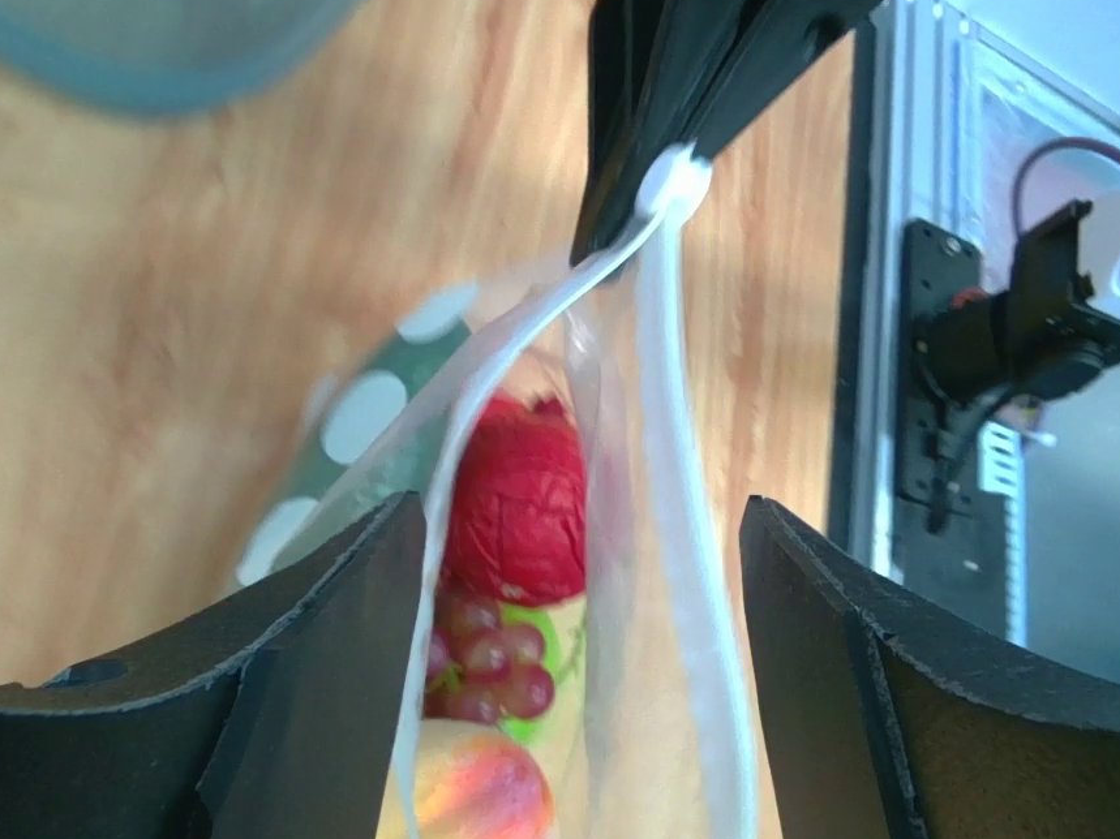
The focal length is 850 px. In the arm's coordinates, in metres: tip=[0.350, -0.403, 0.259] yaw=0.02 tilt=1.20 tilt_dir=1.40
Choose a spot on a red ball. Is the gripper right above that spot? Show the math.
Red ball: pixel (515, 553)
Where the gripper would land: (338, 600)
Gap right in the image ≈ 0.037 m
Gap up in the image ≈ 0.011 m
Image right, in the arm's axes = (cos(yaw), sin(yaw)) = (cos(0.02), sin(0.02)) = (1.000, 0.020)
Image up, in the arm's axes = (-sin(yaw), cos(yaw)) = (-0.020, 1.000)
Move = gap right × image right + gap up × image up = 0.037 × (1.000, 0.020) + 0.011 × (-0.020, 1.000) = (0.037, 0.012) m
Target = tip + move = (0.350, -0.403) + (0.037, 0.012) = (0.387, -0.391) m
Length of the move = √(0.037² + 0.012²) = 0.039 m
Lined up (within 0.02 m)? 0.039 ≥ 0.02, so no
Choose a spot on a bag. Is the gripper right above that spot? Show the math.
Bag: pixel (655, 829)
Where the gripper would land: (338, 600)
Gap right in the image ≈ 0.160 m
Gap up in the image ≈ -0.102 m
Image right, in the arm's axes = (cos(yaw), sin(yaw)) = (cos(0.02), sin(0.02)) = (1.000, 0.020)
Image up, in the arm's axes = (-sin(yaw), cos(yaw)) = (-0.020, 1.000)
Move = gap right × image right + gap up × image up = 0.160 × (1.000, 0.020) + (-0.102) × (-0.020, 1.000) = (0.162, -0.099) m
Target = tip + move = (0.350, -0.403) + (0.162, -0.099) = (0.512, -0.502) m
Length of the move = √(0.162² + (-0.099)²) = 0.190 m
Lined up (within 0.02 m)? 0.190 ≥ 0.02, so no
